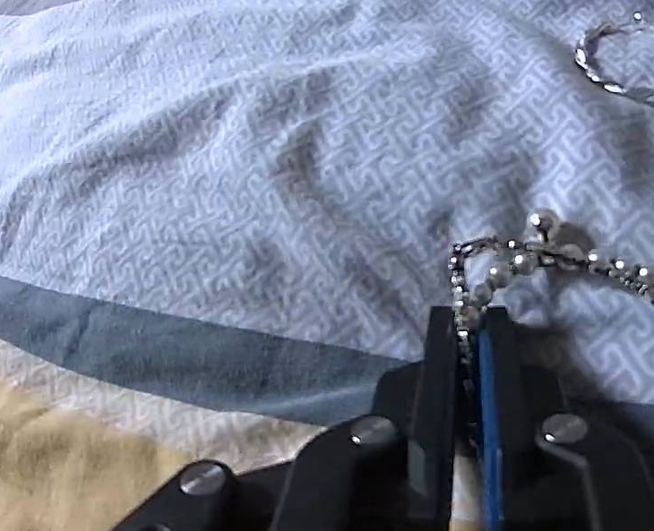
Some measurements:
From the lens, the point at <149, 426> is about 13.3 centimetres away.
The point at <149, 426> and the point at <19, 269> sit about 8.9 centimetres from each other.
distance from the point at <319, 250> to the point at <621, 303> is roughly 7.3 centimetres
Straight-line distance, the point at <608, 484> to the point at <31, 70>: 31.8 centimetres.
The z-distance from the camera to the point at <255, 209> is 15.4 centimetres.
